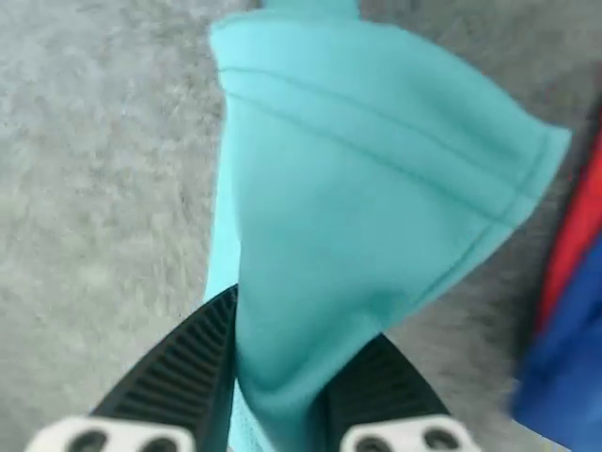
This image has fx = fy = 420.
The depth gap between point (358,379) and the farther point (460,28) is 0.08 metres.
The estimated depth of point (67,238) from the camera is 0.21 metres.
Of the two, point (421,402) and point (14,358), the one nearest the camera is point (421,402).
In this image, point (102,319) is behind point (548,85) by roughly 0.05 metres.
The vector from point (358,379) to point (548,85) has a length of 0.16 metres.
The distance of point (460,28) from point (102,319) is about 0.22 metres.
